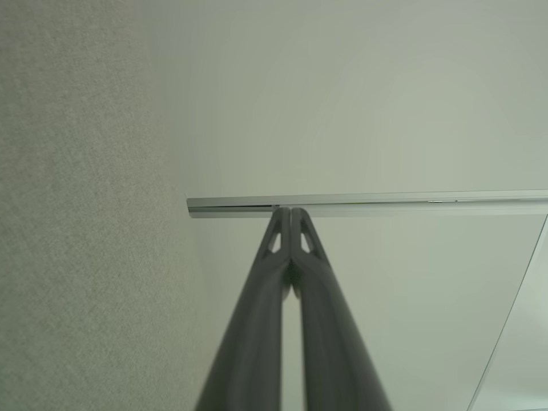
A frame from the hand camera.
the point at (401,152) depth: 672 mm
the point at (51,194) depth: 192 mm
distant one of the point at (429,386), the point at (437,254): the point at (429,386)
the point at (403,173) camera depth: 696 mm
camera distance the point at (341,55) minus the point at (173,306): 229 mm
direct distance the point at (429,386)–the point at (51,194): 1339 mm
